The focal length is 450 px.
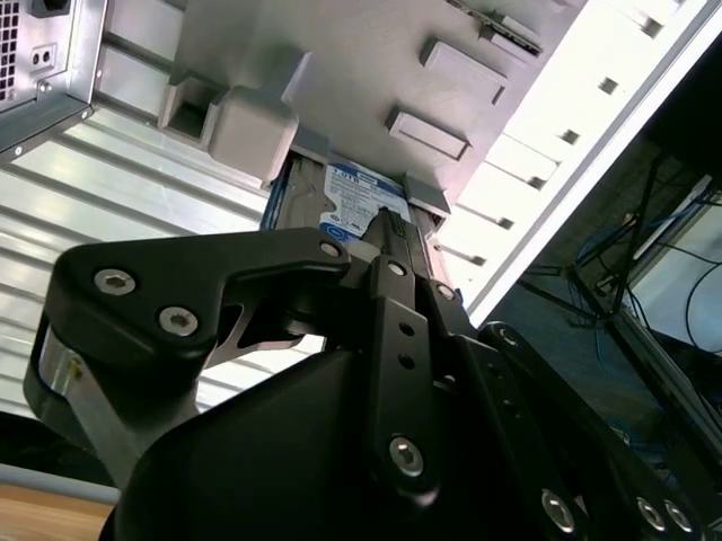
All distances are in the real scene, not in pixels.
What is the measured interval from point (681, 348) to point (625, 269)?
619 millimetres

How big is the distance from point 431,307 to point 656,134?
4.095 feet

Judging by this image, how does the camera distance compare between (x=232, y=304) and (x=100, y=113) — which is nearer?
(x=232, y=304)

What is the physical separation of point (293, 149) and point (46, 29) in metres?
0.147

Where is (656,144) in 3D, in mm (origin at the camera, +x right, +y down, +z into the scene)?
(756, -312, 1128)

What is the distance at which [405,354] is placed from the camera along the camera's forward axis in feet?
0.292

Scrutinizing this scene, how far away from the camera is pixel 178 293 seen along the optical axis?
8.1 cm

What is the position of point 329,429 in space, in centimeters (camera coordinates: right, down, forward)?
(-0.5, 2.7, 7.4)

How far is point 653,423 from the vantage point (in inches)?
70.43

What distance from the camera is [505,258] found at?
382 millimetres

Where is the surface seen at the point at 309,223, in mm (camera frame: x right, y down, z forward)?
(-24, -21, 219)

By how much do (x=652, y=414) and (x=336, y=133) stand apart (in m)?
1.984

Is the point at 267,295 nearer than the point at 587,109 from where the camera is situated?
Yes

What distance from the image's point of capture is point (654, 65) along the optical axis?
0.974ft

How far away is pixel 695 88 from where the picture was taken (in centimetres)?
102.9

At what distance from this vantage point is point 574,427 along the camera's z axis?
9.8cm

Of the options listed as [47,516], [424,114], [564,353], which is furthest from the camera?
[564,353]

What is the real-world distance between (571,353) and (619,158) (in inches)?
28.13

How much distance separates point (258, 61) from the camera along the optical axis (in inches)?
11.19

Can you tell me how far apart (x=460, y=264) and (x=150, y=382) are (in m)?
0.335

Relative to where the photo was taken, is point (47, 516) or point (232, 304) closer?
point (232, 304)

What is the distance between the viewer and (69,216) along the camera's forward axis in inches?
13.68

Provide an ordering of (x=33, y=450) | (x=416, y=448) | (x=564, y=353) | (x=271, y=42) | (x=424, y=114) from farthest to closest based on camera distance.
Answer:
(x=33, y=450) > (x=564, y=353) > (x=424, y=114) > (x=271, y=42) > (x=416, y=448)
